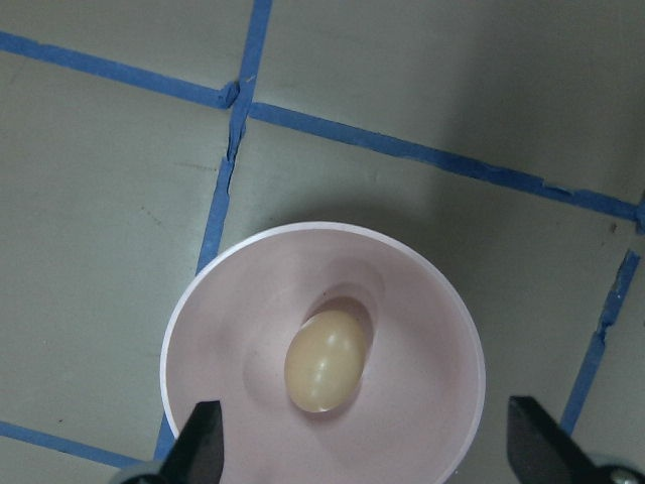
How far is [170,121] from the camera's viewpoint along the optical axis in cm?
26.7

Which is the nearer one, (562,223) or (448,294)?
(448,294)

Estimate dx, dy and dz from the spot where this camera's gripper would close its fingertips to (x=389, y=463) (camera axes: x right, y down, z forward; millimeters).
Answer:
(21, 57, 83)

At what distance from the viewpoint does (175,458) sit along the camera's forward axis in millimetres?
114

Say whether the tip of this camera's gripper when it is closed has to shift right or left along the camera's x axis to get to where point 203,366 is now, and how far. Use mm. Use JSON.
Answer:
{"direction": "left", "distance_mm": 76}

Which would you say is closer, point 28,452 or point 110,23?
point 110,23

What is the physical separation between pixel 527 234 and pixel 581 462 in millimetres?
178

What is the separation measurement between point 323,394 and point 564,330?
0.494 ft

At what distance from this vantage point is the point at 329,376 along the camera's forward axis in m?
0.24

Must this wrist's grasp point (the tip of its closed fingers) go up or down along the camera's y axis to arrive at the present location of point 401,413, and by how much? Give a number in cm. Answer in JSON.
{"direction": "down", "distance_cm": 3.7}

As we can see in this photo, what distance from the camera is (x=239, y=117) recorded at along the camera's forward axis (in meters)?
0.27

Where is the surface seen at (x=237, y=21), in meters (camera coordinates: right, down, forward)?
(-0.048, -0.122, 0.256)

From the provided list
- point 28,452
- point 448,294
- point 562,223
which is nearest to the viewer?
point 448,294

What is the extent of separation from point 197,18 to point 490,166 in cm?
18.3

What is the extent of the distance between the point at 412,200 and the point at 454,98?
2.37 inches

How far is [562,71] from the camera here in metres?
0.25

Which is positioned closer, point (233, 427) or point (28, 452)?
point (233, 427)

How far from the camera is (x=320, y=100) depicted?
0.26m

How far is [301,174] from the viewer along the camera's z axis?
269 millimetres

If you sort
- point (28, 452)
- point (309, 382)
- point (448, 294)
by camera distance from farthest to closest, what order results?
point (28, 452) > point (309, 382) > point (448, 294)

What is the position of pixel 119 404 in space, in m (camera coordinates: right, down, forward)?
(-0.131, 0.102, 0.297)

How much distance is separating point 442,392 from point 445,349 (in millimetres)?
23

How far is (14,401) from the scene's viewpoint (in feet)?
0.98

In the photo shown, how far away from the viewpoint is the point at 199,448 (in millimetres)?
120

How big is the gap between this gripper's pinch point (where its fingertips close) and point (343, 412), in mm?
124

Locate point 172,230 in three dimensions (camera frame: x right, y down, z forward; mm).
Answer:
(-90, -8, 277)

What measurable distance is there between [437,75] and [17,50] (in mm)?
236
